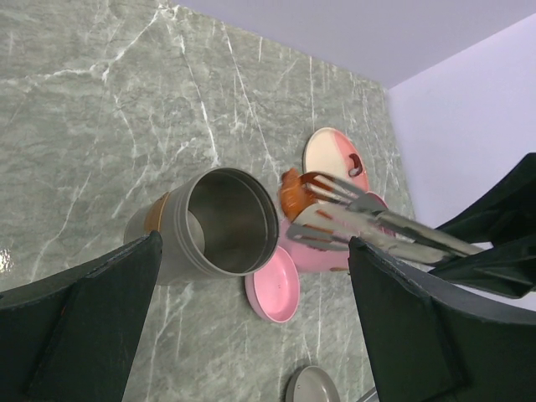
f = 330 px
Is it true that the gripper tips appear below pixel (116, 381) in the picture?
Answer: No.
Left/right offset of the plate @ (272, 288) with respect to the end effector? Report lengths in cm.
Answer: Right: 1.3 centimetres.
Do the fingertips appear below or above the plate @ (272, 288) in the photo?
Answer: Above.
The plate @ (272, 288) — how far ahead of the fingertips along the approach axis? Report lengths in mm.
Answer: 138 millimetres.
